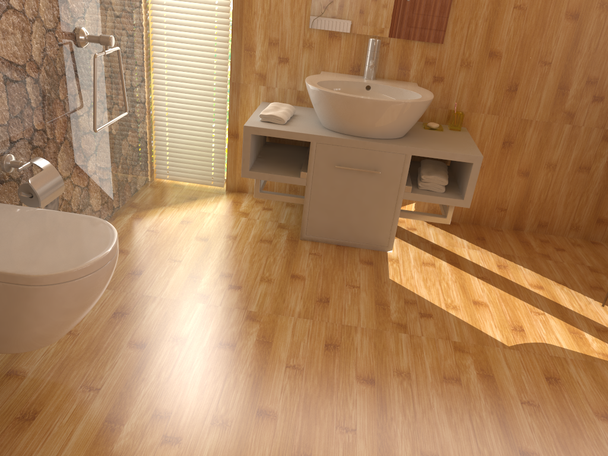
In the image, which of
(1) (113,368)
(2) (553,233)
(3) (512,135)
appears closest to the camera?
(1) (113,368)

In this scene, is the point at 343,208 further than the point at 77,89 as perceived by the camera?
Yes

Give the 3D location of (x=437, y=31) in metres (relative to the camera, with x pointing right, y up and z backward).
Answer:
(0.68, 1.00, -2.69)

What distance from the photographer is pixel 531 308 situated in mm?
2390

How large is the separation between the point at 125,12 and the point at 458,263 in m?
2.05

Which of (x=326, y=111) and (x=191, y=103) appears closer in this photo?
(x=326, y=111)

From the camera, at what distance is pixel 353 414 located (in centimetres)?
172

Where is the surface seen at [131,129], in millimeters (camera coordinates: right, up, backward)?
(-914, 524, -2792)

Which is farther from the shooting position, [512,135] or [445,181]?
[512,135]

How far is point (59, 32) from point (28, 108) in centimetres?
34

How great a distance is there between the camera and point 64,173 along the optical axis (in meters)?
2.17

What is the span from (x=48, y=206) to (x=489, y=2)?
2225mm

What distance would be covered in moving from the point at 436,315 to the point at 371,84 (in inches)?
48.2

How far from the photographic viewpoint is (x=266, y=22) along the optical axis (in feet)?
9.08

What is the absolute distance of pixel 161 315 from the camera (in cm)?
208

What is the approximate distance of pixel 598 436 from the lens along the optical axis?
5.71 ft

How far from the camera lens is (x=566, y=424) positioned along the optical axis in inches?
69.8

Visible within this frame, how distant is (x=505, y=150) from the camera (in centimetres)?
293

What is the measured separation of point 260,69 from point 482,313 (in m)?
1.70

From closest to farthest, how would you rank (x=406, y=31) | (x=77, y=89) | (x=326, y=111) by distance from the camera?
(x=77, y=89), (x=326, y=111), (x=406, y=31)

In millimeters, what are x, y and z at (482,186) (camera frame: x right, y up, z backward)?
(1028, 238, -3033)

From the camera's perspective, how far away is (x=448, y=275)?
258cm

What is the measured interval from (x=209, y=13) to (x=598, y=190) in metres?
2.36
